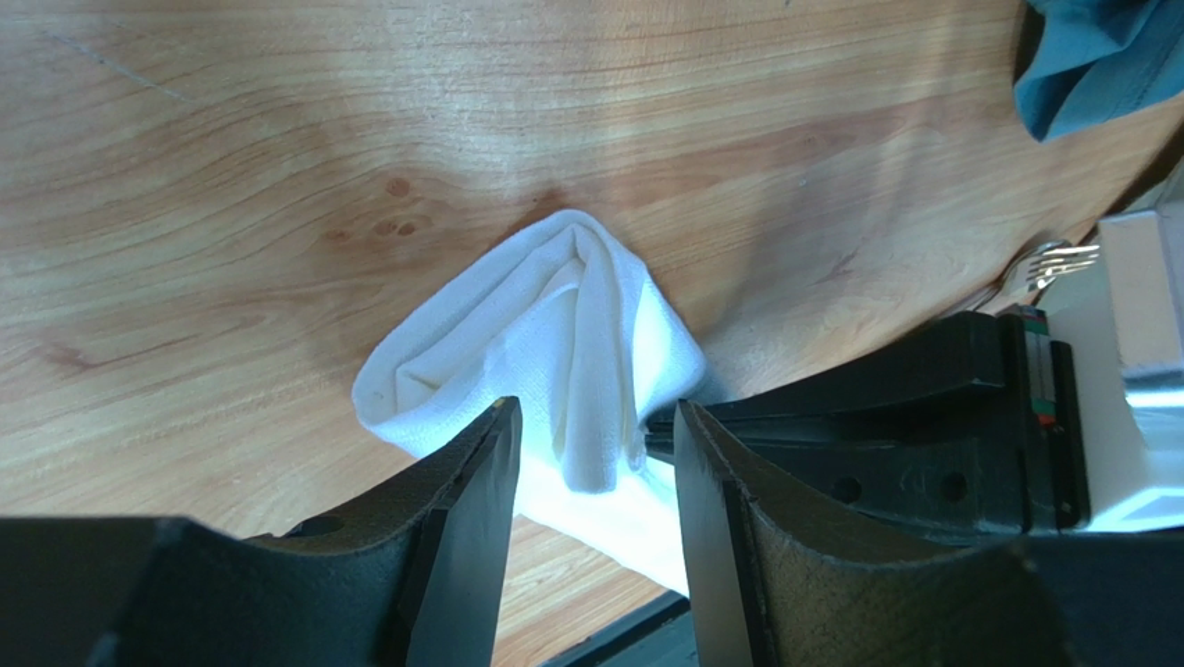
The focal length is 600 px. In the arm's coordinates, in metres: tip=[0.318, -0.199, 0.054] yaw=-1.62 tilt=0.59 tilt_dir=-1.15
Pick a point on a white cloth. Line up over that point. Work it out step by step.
White cloth: at (552, 330)
Where the gripper would land: (537, 342)
Gap right in the image ≈ 0.006 m
Gap up in the image ≈ 0.002 m
Image right, in the arm's axes = (cos(yaw), sin(yaw)) = (cos(-1.62), sin(-1.62)) = (-0.049, -0.999)
Image up, in the arm's axes = (-sin(yaw), cos(yaw)) = (0.999, -0.049)
Move = gap right · image right + gap up · image up = 0.006 · (-0.049, -0.999) + 0.002 · (0.999, -0.049) = (0.002, -0.006) m
New position = tip + move = (0.318, -0.199) + (0.002, -0.006) = (0.320, -0.205) m
Length of the move = √(0.002² + (-0.006)²) = 0.006 m
Lined up already (within 0.02 m)? 0.006 < 0.02, so yes
